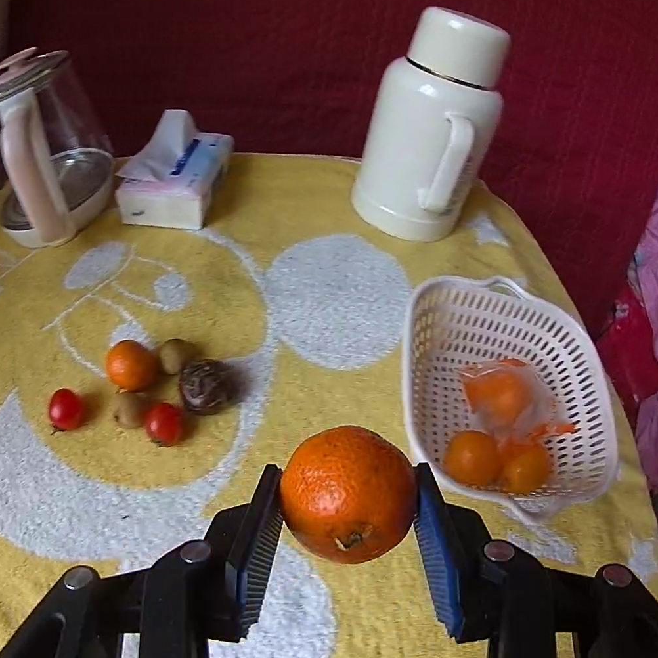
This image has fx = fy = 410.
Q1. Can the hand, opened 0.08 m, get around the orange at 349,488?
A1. Yes.

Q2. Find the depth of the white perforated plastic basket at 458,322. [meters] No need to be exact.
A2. 0.31

